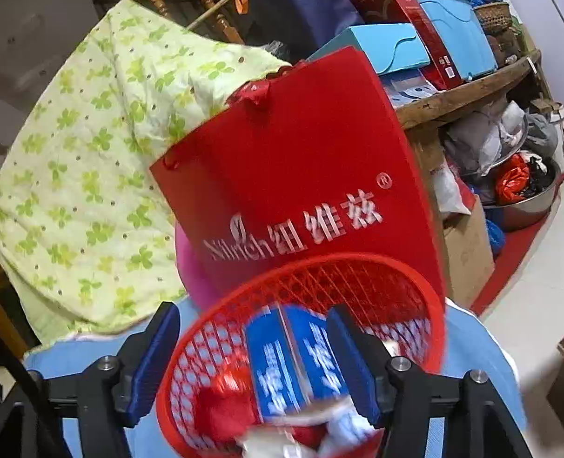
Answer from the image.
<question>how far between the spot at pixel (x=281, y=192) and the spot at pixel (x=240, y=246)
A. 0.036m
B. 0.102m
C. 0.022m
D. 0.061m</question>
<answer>B. 0.102m</answer>
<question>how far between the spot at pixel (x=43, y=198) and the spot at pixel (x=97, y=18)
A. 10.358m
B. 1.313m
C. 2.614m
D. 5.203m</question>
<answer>C. 2.614m</answer>
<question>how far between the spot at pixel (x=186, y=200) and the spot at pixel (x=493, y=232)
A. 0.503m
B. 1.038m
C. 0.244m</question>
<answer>B. 1.038m</answer>
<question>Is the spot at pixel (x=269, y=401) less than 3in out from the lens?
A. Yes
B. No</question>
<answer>B. No</answer>
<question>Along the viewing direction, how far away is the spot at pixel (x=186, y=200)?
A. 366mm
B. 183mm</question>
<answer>A. 366mm</answer>
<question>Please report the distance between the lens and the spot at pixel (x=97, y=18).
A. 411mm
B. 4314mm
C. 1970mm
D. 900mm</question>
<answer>C. 1970mm</answer>
